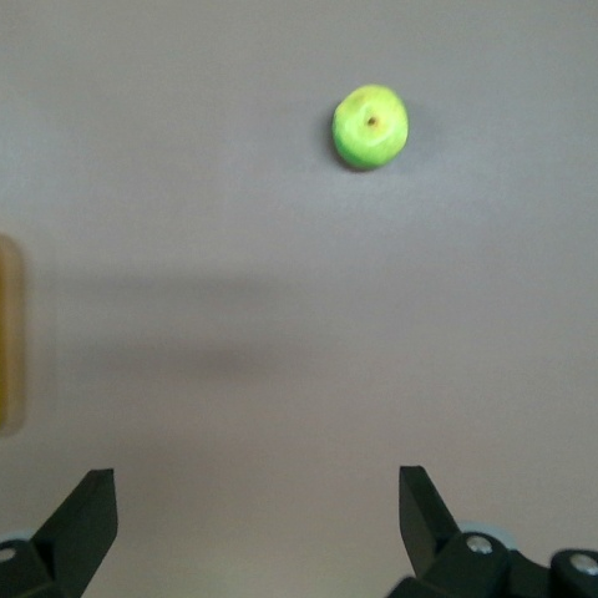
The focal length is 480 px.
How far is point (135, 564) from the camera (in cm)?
65.0
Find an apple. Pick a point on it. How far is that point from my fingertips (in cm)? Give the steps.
Where the fingertips would meet: at (257, 476), depth: about 16.4 cm
Apple: at (370, 118), depth: about 48.6 cm
Ahead = object depth - fingertip depth = 48.6 - 16.4 = 32.2 cm
Right of the fingertips: about 9.3 cm
Down from the fingertips: about -24.4 cm
Straight-line distance = sqrt(ahead^2 + right^2 + down^2) = sqrt(32.2^2 + 9.3^2 + (-24.4)^2) = 41.5 cm
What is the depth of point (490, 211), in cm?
55.8
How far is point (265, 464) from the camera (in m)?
0.617
